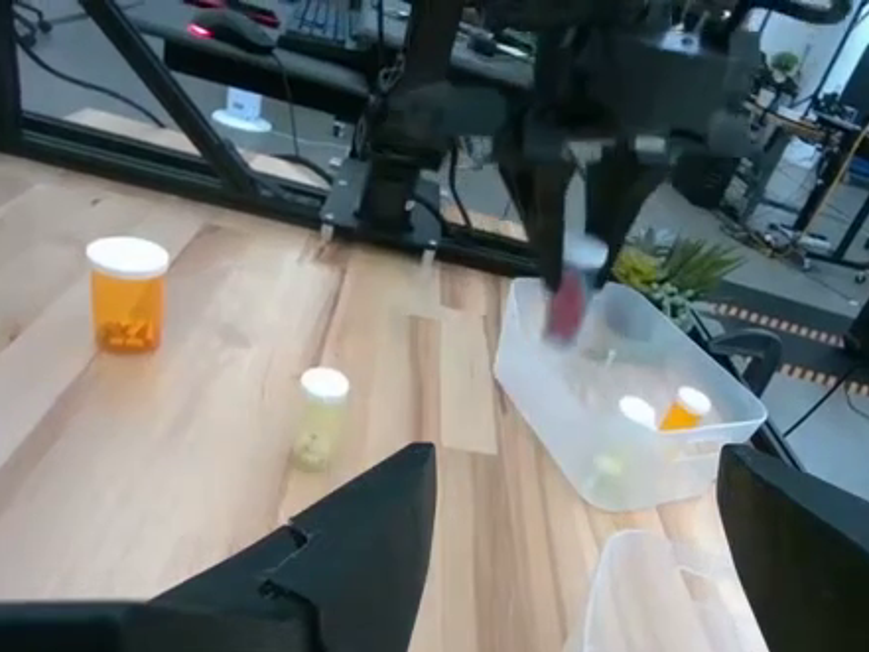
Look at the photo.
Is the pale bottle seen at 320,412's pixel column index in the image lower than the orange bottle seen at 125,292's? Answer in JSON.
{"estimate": "no"}
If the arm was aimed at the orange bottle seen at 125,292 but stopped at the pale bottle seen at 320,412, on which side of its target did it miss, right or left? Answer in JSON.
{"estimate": "right"}
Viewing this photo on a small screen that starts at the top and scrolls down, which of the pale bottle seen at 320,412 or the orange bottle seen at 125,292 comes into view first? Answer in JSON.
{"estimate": "the orange bottle"}
